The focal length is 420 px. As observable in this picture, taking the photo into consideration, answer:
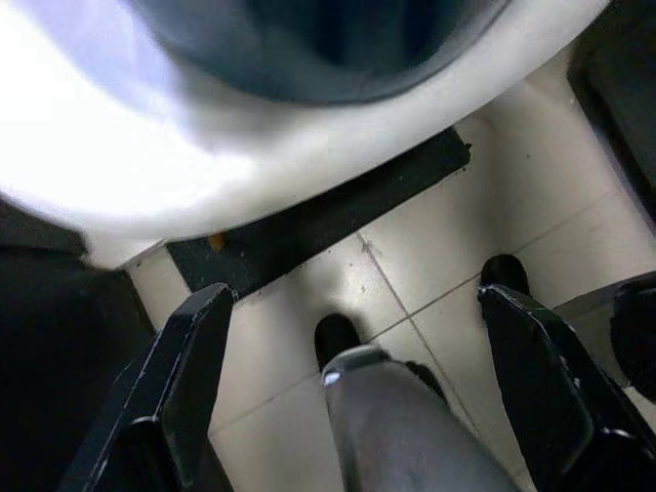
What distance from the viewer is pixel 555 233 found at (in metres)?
0.663

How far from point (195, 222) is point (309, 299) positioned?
17.05 inches

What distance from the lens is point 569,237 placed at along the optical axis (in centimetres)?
66.2

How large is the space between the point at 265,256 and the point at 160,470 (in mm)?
597

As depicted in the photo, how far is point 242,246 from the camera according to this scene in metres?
0.663

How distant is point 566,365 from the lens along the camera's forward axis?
0.074 m

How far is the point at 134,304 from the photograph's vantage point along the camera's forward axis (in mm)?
648

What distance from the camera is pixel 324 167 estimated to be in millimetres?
260

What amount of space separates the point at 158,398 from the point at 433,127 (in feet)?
0.840

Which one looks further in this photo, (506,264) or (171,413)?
(506,264)

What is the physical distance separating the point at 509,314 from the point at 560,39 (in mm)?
258

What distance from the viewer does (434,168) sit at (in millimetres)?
668

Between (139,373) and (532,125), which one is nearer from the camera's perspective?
(139,373)

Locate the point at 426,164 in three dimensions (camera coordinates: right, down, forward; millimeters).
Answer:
(159, -127, 668)

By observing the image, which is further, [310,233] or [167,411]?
[310,233]

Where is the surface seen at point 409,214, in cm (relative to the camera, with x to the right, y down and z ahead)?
(13.1, -4.7, 66.9)

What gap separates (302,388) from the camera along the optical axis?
2.164ft

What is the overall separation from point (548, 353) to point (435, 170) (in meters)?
0.619

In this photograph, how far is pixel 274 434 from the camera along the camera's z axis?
656 mm

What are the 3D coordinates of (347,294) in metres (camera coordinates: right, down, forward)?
(0.033, 0.080, 0.665)

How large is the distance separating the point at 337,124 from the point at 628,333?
28.8 centimetres
